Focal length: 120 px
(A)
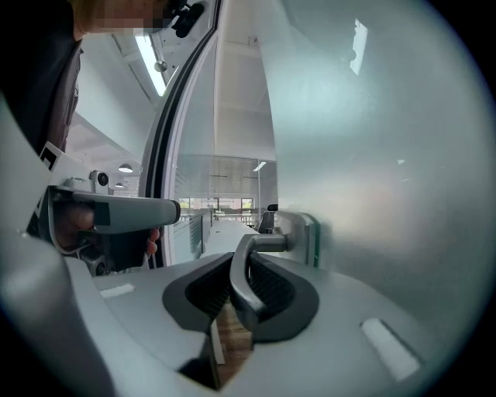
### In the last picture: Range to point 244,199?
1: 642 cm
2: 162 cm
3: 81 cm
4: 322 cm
4

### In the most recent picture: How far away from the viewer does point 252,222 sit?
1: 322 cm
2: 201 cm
1

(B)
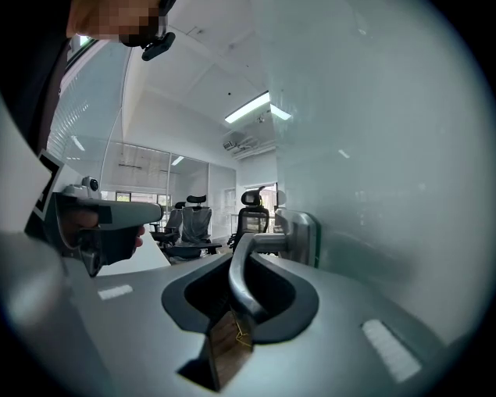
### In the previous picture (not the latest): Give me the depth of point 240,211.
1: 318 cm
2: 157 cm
1

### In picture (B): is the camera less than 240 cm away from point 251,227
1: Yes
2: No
1

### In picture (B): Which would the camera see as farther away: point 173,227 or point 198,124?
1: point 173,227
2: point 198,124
2

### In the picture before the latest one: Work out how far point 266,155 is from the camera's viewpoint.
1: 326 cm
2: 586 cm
1

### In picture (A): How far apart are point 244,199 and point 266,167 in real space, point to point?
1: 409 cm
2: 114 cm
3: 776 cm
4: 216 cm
2

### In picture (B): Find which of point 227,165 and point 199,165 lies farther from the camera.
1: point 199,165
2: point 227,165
2

